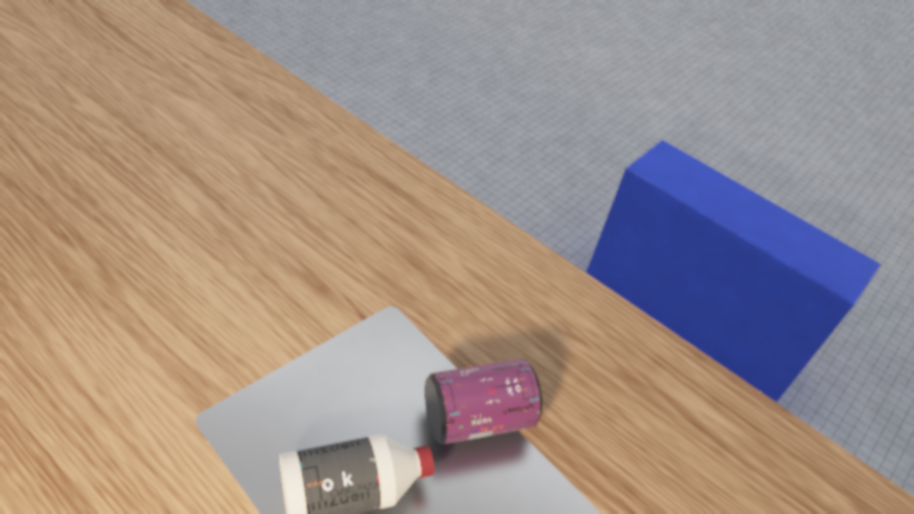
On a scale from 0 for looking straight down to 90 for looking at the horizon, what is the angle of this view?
44 degrees
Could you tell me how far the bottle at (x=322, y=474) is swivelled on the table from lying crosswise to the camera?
17 degrees
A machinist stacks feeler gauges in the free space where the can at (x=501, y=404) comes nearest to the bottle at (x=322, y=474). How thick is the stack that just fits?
2 centimetres
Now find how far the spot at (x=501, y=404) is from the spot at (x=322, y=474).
19 centimetres
